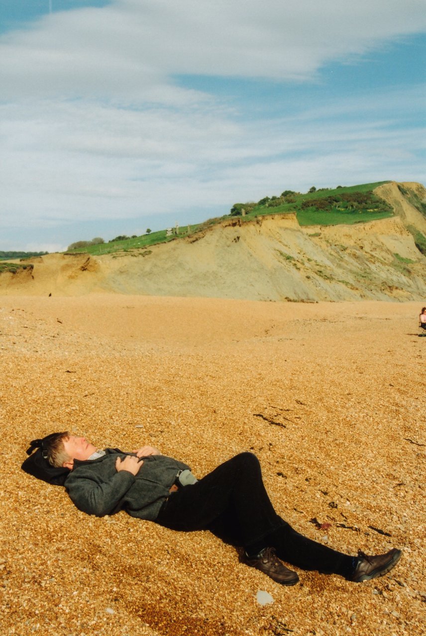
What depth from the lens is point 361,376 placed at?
25.9 ft

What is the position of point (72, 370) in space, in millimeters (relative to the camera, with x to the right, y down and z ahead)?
(-1876, 701, 6527)

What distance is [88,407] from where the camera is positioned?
529 centimetres

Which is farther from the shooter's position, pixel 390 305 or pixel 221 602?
pixel 390 305

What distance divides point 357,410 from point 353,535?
269cm

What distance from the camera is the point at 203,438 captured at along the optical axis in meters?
5.06

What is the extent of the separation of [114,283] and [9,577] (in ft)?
82.7

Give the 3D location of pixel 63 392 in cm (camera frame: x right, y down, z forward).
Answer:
(-170, 85, 557)

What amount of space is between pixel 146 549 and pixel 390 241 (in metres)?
54.0

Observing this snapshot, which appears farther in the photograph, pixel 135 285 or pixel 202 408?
pixel 135 285

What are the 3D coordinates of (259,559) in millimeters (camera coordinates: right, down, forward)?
(305, 1589, 3209)

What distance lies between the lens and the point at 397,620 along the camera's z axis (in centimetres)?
291

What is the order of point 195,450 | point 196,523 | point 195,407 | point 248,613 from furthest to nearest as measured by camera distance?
point 195,407 → point 195,450 → point 196,523 → point 248,613

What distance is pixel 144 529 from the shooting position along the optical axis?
11.2 ft

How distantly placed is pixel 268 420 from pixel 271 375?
193 centimetres

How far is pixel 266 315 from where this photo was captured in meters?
18.9

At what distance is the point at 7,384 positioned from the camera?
17.8ft

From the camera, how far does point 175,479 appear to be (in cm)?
360

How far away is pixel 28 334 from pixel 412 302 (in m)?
34.6

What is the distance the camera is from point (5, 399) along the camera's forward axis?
5.01 m

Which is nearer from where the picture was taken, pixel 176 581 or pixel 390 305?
pixel 176 581

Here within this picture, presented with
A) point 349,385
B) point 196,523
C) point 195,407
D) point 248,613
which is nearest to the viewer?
point 248,613

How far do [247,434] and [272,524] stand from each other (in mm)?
2152
